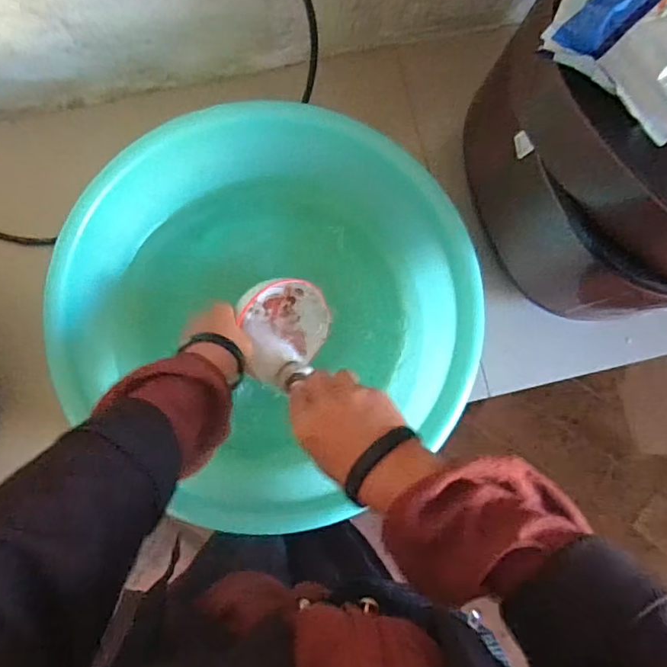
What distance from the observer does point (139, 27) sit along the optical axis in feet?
1.748

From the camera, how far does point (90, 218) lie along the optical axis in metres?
0.464

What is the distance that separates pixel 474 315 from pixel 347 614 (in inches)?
11.60

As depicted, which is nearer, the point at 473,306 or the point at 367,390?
the point at 367,390

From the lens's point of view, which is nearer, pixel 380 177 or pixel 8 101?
pixel 380 177

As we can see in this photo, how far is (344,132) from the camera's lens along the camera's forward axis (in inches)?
19.86

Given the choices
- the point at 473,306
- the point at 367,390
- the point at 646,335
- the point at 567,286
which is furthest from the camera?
the point at 646,335

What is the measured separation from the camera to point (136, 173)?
0.488 meters

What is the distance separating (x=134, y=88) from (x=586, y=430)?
4.052 ft

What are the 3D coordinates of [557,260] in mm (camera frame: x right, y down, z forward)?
(226, -74, 538)

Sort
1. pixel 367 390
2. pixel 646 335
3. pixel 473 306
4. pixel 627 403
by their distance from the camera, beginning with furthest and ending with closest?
pixel 627 403
pixel 646 335
pixel 473 306
pixel 367 390

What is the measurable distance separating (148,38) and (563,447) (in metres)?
1.254

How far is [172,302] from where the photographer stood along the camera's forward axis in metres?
0.573

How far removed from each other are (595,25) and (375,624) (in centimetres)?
37.1

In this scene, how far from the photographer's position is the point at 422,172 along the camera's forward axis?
0.496 m

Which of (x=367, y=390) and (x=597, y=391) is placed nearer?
(x=367, y=390)

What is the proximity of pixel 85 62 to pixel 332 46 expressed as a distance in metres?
0.286

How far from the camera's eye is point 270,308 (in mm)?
578

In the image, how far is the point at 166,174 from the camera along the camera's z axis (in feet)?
1.708

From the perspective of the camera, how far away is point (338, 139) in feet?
1.673

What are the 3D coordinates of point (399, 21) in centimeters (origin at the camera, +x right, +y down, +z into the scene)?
(7.8, -37.3, 62.8)

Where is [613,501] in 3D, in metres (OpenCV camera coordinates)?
(0.705, 0.424, 1.347)

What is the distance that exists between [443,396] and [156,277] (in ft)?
1.072
